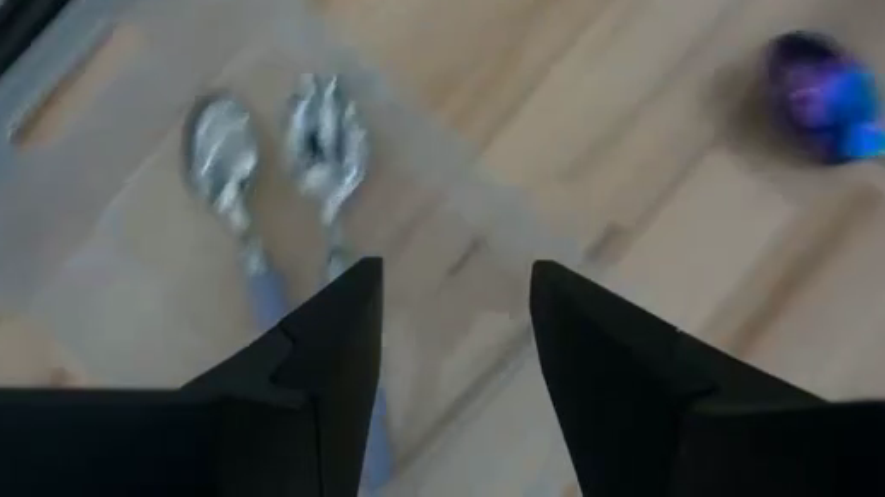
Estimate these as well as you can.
**In this picture, the silver spoon at (221, 144) is left of the gripper or right? Return JSON.**
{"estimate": "left"}

**What's the along-axis gap between the gripper tips and the iridescent spoon at (826, 94), in inches? Round it. Return JSON.**
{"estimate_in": 4}

**I need to point straight at the iridescent spoon at (826, 94). How much left/right, how much up/down, in inches? Round it. Return JSON. Use signs: + is left and down.**
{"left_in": -5, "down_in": -1}

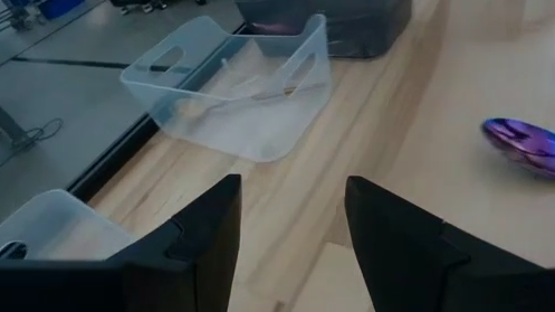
**In this picture, the purple spoon is left of the gripper or right? Return JSON.**
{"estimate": "right"}

**What's the along-axis gap between the gripper tips and the purple spoon, in inches? Round it. Return JSON.**
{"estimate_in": 5}

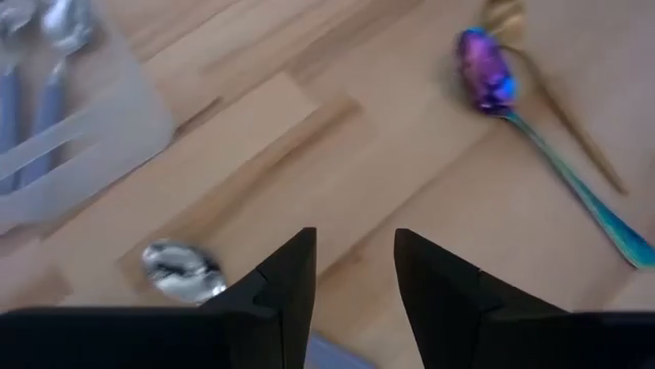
**In this picture, the silver spoon at (69, 19) is left of the gripper or right? Return JSON.**
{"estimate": "left"}

**What's the along-axis gap between the gripper tips and the silver spoon at (69, 19), in inches? Round it. Return JSON.**
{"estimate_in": 6}

